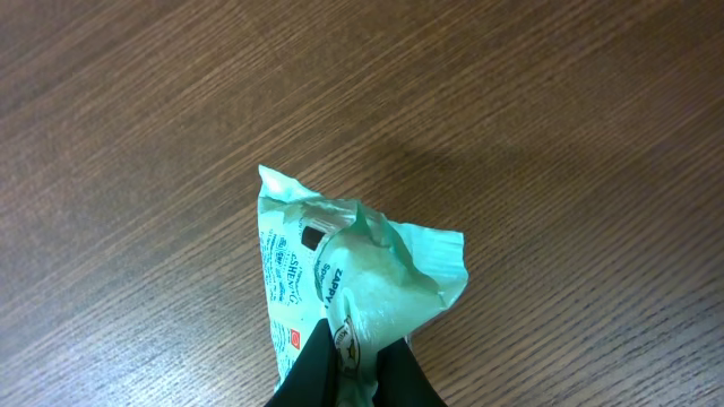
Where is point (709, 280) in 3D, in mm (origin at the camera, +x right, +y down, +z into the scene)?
(144, 32, 149)

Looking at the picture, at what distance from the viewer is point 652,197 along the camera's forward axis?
0.156 metres

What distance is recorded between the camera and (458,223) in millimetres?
166

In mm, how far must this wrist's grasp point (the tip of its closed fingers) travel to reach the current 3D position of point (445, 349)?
81

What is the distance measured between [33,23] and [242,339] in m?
0.221

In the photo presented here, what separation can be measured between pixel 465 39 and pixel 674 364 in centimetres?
16.6

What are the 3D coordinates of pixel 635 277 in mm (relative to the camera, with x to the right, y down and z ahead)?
(117, 32, 153)

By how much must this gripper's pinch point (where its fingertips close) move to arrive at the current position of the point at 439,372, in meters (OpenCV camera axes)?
(0.035, 0.039, 0.064)

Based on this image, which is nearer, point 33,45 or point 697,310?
point 697,310

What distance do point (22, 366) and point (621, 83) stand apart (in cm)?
32.3

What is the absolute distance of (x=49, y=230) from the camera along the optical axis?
19.5 cm

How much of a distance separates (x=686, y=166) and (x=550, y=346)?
9.7cm

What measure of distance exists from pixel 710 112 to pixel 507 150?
8.6 centimetres

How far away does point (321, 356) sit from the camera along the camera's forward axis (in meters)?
0.071

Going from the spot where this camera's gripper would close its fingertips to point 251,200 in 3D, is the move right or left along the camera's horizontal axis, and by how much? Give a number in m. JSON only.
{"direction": "left", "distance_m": 0.053}

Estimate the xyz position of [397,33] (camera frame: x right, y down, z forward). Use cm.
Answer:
(1.9, -8.4, 18.1)

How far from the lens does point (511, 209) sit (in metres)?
0.163

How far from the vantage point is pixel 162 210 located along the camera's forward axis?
18.7 cm

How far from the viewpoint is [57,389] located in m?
0.182

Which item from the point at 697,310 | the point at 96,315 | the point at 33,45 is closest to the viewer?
the point at 697,310

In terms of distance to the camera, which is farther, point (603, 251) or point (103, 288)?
point (103, 288)

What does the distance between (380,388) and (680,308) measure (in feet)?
0.499

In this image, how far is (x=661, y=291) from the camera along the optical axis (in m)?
0.151

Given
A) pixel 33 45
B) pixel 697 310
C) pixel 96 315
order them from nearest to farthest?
pixel 697 310 < pixel 96 315 < pixel 33 45

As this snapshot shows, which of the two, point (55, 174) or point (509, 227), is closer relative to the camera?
point (509, 227)

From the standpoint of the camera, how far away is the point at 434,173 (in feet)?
0.558

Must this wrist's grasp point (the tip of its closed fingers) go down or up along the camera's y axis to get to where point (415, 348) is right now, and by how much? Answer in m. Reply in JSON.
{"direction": "down", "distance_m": 0.030}
